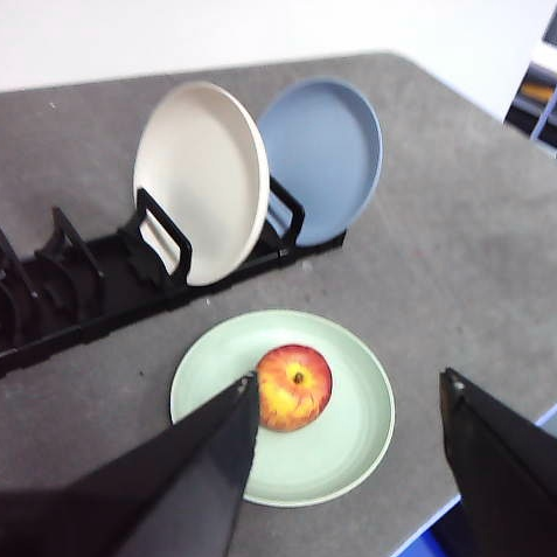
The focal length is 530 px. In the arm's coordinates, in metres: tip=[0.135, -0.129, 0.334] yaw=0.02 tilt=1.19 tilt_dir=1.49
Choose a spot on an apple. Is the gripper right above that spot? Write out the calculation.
Apple: at (293, 373)
Where the gripper would land: below the image
Gap right in the image ≈ 0.011 m
Gap up in the image ≈ 0.207 m
Image right, in the arm's axes = (cos(yaw), sin(yaw)) = (cos(0.02), sin(0.02)) = (1.000, 0.020)
Image up, in the arm's axes = (-sin(yaw), cos(yaw)) = (-0.020, 1.000)
Move = gap right × image right + gap up × image up = 0.011 × (1.000, 0.020) + 0.207 × (-0.020, 1.000) = (0.007, 0.207) m
New position = tip + move = (0.135, -0.129) + (0.007, 0.207) = (0.142, 0.078) m
Distance to move = √(0.007² + 0.207²) = 0.207 m
Lined up (within 0.02 m)? 0.207 ≥ 0.02, so no
